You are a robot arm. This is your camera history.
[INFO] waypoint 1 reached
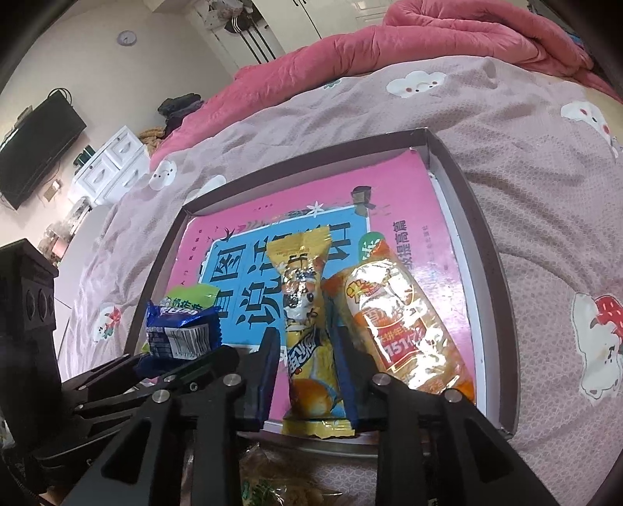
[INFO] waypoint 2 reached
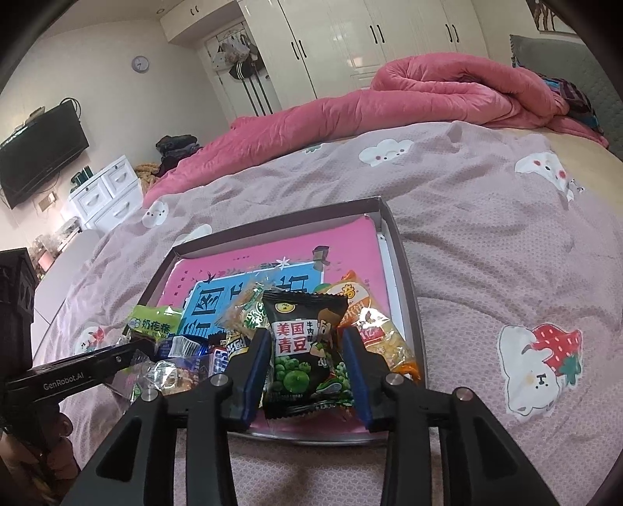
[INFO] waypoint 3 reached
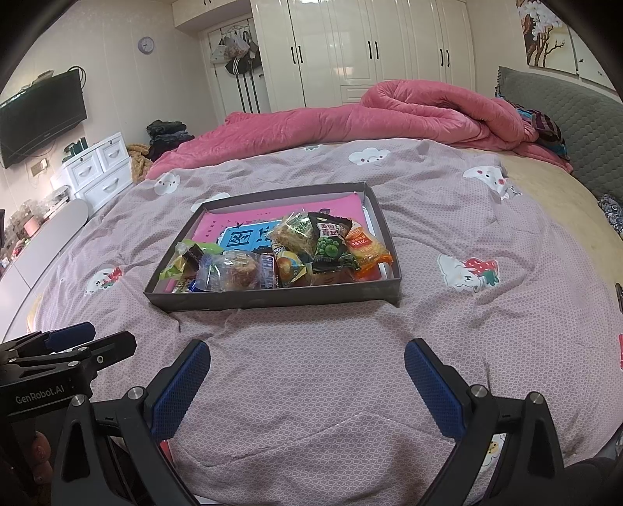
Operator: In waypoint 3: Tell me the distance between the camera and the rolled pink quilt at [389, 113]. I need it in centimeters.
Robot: 66.0
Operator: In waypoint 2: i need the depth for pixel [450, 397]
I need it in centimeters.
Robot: 6.5
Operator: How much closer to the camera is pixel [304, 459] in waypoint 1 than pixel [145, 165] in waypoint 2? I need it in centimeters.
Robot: 127.9
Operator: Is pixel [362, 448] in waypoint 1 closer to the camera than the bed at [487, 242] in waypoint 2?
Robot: yes
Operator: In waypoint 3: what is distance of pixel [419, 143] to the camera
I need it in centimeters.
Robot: 47.5
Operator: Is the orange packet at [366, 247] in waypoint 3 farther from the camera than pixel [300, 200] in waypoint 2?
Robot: no
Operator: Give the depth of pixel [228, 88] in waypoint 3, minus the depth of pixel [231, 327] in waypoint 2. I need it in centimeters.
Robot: 231.8
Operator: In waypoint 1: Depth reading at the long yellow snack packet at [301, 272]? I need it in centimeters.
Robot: 12.0
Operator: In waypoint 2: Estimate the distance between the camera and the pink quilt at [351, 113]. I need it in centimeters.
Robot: 54.2
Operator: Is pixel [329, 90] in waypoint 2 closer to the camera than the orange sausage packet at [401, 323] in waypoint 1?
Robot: no
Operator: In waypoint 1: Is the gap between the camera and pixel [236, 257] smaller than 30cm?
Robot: yes
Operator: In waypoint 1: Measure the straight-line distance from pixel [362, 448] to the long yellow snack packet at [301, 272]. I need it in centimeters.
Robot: 9.0
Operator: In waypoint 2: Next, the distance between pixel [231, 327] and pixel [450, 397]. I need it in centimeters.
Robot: 14.2
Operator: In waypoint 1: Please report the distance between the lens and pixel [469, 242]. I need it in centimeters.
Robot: 12.4
